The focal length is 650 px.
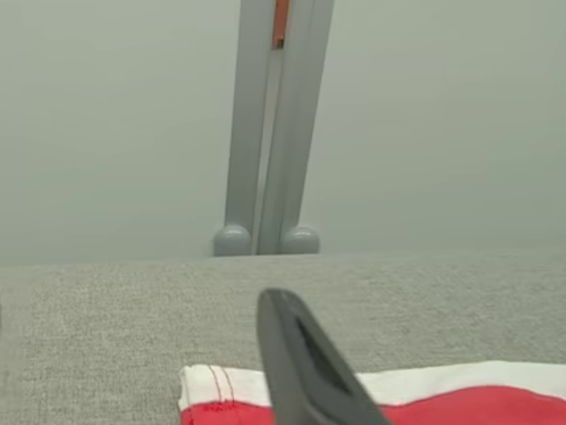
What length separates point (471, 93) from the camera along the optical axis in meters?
0.683

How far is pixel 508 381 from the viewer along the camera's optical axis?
9.95 inches

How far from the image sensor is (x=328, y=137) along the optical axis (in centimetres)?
66.3

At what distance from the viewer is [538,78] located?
0.695 m

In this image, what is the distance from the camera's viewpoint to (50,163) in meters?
0.599

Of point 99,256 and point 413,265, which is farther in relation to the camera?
point 99,256

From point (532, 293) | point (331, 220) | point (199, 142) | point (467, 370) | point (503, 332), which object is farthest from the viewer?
point (331, 220)

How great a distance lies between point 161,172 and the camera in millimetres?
637

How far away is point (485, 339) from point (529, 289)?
6.7 cm

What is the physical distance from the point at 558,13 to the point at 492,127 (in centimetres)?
10.9

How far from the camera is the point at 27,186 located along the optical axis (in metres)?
0.602

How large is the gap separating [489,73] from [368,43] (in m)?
0.123

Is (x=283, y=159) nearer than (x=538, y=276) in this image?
No

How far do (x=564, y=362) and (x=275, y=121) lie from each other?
0.398 metres

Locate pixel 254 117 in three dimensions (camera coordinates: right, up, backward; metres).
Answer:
(-0.028, 0.090, -0.641)

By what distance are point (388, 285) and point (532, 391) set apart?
11.3 cm

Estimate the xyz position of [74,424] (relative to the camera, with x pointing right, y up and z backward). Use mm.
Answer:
(-72, -76, -218)

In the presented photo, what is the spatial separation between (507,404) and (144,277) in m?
0.175

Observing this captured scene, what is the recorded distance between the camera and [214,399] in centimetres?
22.7

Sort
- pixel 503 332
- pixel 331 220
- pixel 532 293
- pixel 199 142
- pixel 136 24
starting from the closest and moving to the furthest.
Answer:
pixel 503 332 < pixel 532 293 < pixel 136 24 < pixel 199 142 < pixel 331 220

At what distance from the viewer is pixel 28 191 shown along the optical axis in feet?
1.978

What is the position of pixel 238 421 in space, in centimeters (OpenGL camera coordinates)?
(-1.4, -7.0, -21.6)

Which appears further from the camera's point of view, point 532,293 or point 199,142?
point 199,142
